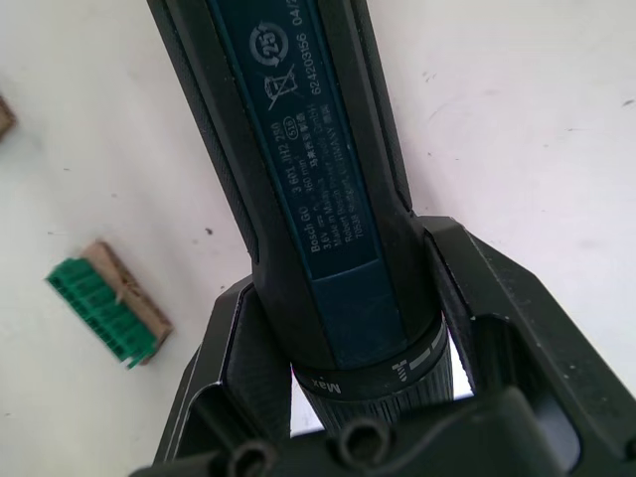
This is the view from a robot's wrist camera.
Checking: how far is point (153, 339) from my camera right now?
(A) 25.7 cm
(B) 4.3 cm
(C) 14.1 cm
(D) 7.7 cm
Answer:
C
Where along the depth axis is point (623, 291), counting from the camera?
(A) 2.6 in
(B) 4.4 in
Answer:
B
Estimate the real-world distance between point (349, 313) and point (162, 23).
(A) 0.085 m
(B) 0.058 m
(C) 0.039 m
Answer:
B
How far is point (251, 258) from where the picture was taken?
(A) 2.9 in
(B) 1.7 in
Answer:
A
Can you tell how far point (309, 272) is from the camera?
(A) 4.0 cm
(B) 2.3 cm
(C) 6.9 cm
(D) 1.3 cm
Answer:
C
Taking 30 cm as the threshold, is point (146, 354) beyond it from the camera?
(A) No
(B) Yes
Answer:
A
